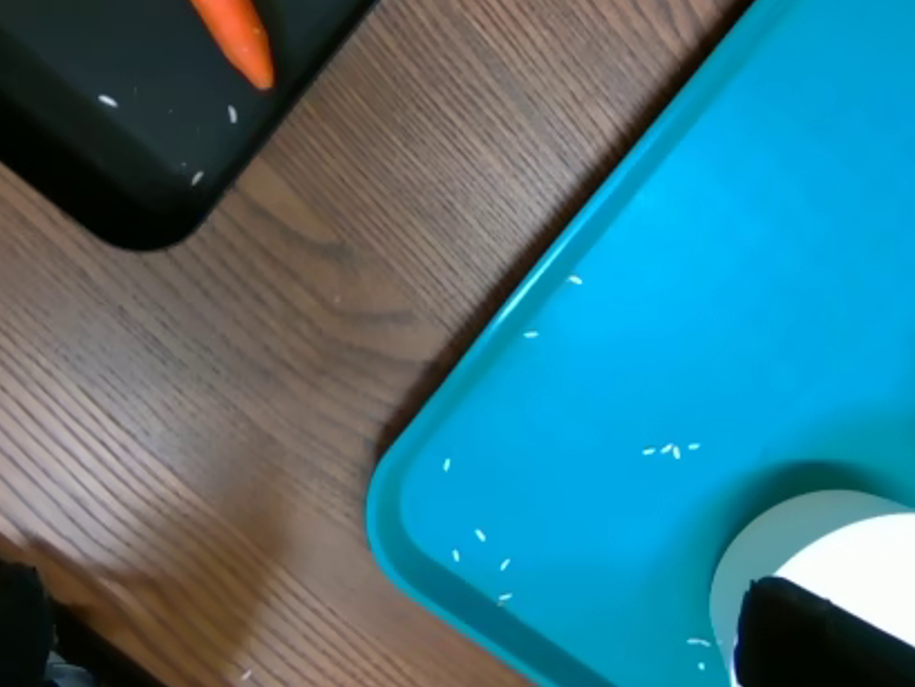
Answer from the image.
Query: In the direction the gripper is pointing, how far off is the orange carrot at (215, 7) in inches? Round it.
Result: approximately 8 inches
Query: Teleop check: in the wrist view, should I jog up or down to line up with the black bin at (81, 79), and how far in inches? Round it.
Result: up: 2 inches
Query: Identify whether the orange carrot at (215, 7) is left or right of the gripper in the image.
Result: left
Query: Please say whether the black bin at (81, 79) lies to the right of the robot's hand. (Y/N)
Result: N
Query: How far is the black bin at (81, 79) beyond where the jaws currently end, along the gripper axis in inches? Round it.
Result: approximately 8 inches
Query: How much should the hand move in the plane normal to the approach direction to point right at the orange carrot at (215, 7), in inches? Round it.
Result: left: 2 inches, then up: 3 inches
